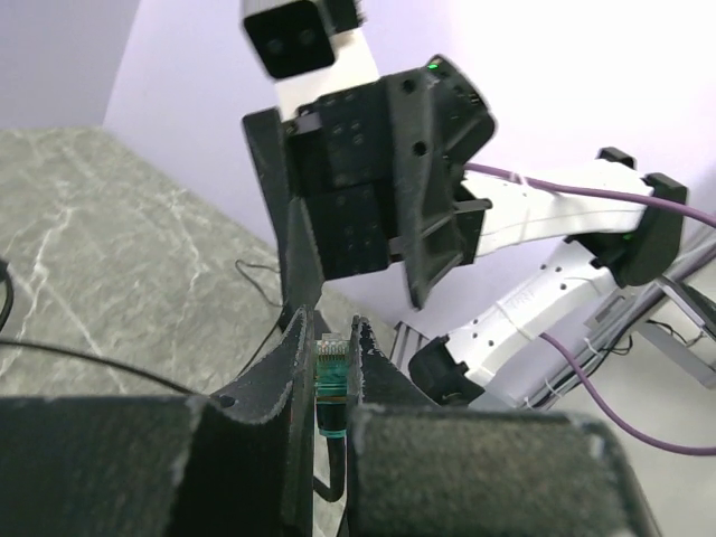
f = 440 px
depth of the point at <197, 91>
30.9 inches

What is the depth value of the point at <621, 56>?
23.8 inches

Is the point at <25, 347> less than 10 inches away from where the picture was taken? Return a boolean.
false

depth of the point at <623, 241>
17.3 inches

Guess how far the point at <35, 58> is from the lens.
25.4 inches

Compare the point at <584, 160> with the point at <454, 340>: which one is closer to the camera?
the point at <454, 340>

